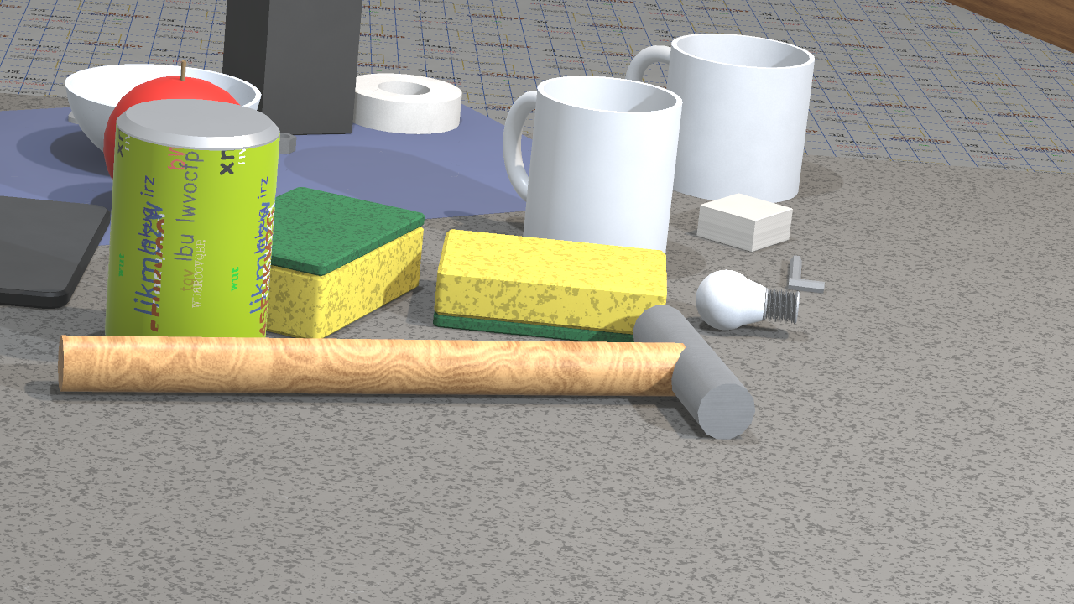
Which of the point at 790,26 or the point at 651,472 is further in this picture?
the point at 790,26

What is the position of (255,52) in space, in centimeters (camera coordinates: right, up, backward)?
(-16.5, 14.6, -178.3)

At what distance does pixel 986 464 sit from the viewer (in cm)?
136.6

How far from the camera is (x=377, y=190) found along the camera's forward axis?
1.695 m

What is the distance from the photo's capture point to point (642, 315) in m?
1.455

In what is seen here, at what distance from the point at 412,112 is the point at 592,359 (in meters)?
0.460

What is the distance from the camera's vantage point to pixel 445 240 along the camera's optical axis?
151.9cm

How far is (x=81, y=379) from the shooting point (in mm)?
1330

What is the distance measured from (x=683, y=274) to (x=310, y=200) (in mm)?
207

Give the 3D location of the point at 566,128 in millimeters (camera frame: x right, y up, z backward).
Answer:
(15, 89, -1557)

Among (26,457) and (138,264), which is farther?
(138,264)

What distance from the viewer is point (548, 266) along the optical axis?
1.490m

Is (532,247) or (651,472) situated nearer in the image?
(651,472)

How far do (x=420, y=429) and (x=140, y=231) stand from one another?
0.512 feet

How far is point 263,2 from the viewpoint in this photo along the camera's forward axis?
69.52 inches

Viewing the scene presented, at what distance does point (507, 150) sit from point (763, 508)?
40.6 cm

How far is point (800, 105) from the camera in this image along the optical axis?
5.714 ft
